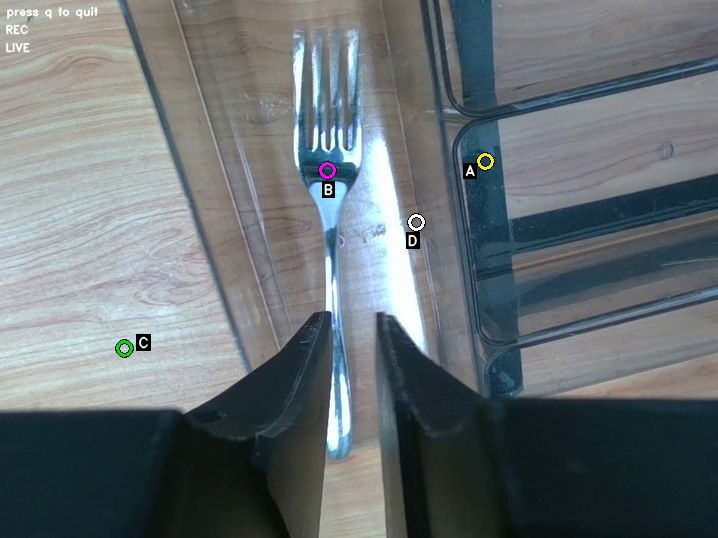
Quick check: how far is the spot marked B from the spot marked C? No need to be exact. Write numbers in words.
Twelve centimetres.
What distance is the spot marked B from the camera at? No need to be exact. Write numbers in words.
Twenty centimetres.
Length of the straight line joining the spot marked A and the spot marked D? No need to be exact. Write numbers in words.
Four centimetres.
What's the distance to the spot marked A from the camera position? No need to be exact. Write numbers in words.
Twenty-one centimetres.
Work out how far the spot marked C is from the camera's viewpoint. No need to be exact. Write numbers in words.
Twenty-two centimetres.
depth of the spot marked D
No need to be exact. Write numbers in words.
Twenty-one centimetres.
